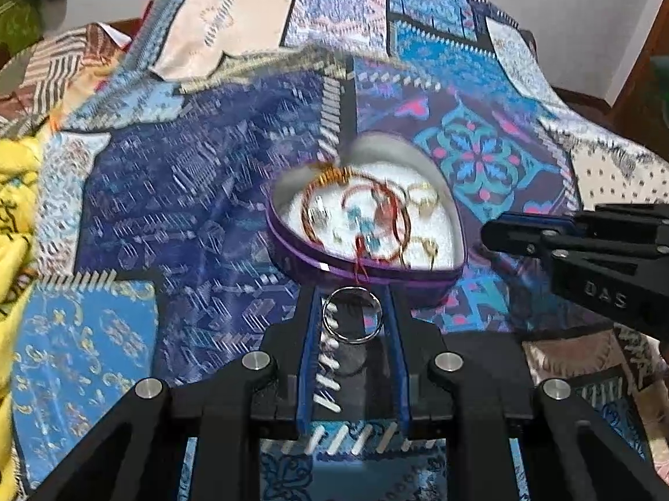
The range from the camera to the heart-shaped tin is 16 cm.
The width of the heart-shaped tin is 9 cm.
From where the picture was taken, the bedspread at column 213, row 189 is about 20 cm away.
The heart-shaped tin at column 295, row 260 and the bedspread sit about 7 cm from each other.
